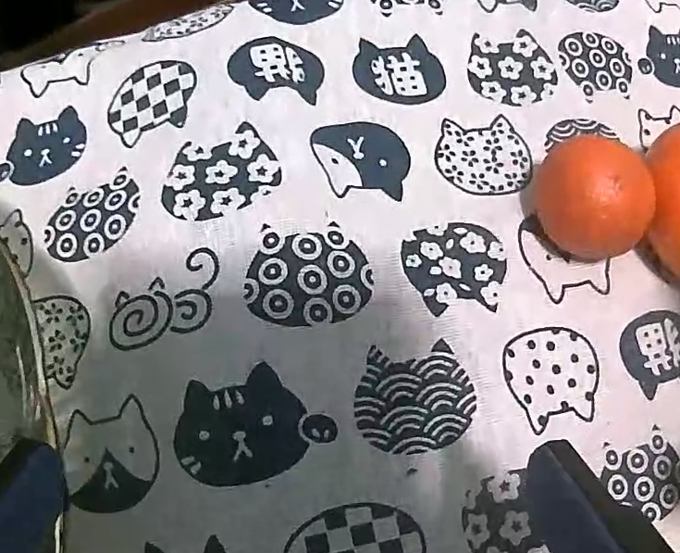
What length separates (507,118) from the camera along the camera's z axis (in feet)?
0.730

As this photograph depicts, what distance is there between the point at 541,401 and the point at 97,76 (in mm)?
215

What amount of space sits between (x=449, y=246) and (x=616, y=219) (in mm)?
60

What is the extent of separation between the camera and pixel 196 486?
6.04 inches

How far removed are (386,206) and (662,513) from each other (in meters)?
0.151

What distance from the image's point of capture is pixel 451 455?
0.165 m

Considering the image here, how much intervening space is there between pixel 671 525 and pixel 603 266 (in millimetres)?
102

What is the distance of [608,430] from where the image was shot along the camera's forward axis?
0.178 meters

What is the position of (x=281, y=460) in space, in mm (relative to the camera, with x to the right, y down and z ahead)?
(-16, 52, 155)

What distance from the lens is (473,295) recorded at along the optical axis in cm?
18.9

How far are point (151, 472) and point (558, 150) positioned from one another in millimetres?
171

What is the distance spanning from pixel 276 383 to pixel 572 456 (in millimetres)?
90

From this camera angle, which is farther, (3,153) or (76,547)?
(3,153)

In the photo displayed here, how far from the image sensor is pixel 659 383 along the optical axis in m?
0.188

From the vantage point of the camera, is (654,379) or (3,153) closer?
(654,379)

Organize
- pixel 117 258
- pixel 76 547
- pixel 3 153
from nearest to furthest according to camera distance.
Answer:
pixel 76 547
pixel 117 258
pixel 3 153

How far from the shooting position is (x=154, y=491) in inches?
6.10

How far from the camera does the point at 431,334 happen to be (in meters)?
0.179

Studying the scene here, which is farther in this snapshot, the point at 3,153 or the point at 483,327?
the point at 3,153

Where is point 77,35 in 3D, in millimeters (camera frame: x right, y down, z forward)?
(-303, -284, 572)

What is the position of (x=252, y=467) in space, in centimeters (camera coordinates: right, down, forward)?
(-2.4, 5.4, 15.4)

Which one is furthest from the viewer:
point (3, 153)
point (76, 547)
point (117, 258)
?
point (3, 153)

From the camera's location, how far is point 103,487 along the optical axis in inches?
6.25
